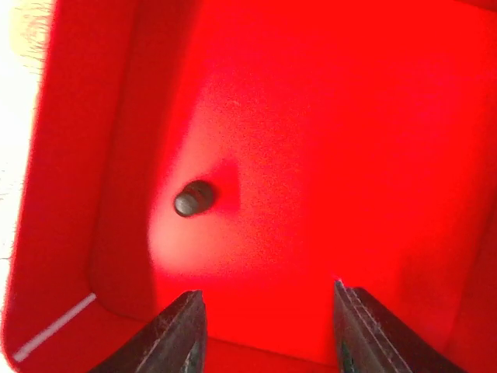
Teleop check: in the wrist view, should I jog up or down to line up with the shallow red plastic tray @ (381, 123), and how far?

3.2 centimetres up

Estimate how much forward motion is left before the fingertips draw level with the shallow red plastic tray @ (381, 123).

8.4 centimetres

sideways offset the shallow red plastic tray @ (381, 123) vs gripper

4.8 centimetres to the right

